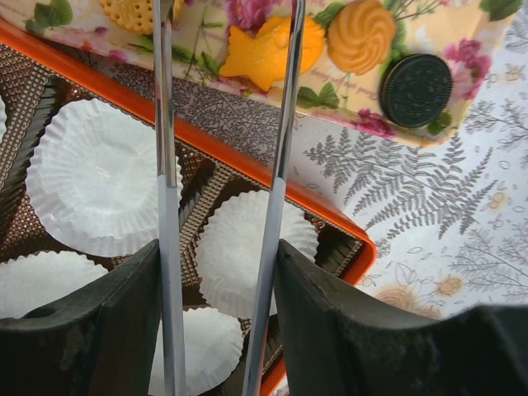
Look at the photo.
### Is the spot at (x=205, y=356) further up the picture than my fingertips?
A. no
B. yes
A.

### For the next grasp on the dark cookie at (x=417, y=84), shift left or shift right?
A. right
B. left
A.

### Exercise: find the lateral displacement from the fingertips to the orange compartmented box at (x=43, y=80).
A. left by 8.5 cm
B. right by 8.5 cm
A.

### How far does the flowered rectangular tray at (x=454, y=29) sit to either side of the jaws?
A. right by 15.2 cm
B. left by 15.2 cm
A.

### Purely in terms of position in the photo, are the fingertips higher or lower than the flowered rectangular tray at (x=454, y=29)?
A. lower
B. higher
A.

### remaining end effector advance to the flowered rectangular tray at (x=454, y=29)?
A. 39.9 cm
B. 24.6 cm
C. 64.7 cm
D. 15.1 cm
D.

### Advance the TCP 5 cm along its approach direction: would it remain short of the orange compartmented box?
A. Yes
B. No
A.

